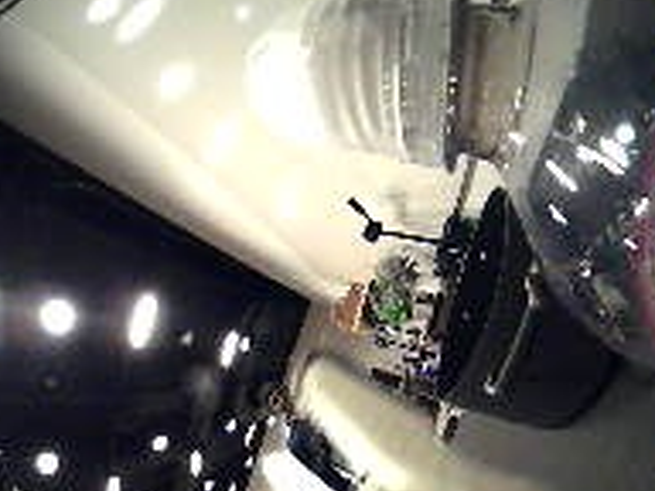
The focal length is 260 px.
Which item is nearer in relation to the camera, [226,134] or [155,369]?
[226,134]

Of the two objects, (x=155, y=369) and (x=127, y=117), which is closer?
(x=127, y=117)

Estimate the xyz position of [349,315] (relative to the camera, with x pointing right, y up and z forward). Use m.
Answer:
(0.217, -0.667, 2.460)

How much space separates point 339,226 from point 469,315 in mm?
1196

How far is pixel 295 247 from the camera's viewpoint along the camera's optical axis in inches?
91.77

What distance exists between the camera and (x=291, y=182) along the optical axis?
1240 mm

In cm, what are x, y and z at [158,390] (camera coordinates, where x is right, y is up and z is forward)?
(-238.4, -193.2, 288.0)

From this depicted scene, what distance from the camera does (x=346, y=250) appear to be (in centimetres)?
192.9

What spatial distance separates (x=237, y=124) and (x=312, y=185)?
43.1 cm

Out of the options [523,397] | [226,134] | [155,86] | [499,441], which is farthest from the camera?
[226,134]

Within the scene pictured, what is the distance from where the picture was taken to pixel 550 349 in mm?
147

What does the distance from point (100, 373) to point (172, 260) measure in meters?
1.679

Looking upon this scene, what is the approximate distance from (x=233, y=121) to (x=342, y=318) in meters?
2.041

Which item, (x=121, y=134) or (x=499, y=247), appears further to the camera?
(x=121, y=134)

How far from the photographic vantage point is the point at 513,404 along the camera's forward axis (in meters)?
0.177

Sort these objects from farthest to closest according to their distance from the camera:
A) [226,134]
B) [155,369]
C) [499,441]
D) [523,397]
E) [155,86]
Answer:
[155,369] > [226,134] > [155,86] > [499,441] > [523,397]

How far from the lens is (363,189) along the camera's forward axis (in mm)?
1095

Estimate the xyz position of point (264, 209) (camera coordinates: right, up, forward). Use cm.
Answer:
(-40.6, 24.0, 169.7)

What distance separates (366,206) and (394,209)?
0.416 feet

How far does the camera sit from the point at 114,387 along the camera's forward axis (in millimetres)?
2306

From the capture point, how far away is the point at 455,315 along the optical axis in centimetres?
40.4

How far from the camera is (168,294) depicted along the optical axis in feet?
10.184

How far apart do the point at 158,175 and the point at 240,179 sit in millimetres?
820
